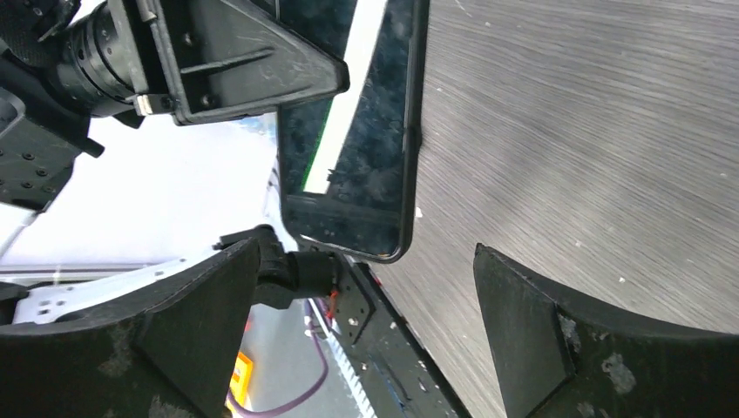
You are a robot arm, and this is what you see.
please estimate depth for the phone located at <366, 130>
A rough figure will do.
Estimated at 0.17 m.

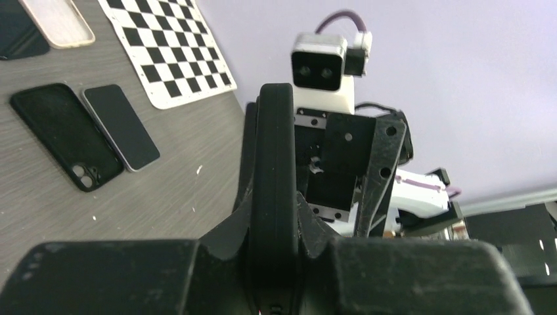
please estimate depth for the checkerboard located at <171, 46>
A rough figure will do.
Estimated at 0.64 m.

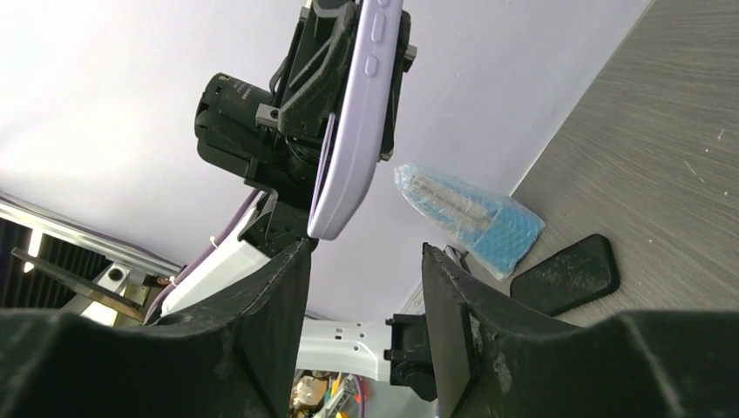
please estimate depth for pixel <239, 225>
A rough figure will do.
Estimated at 0.37 m.

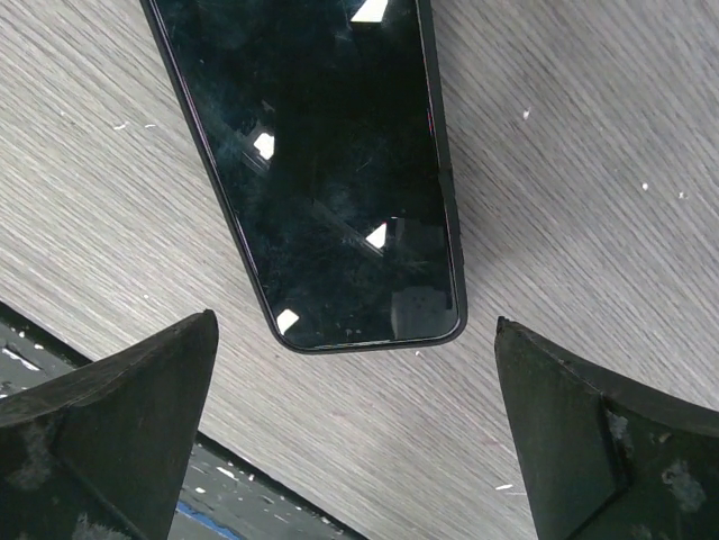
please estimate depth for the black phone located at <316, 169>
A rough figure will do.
Estimated at 0.15 m.

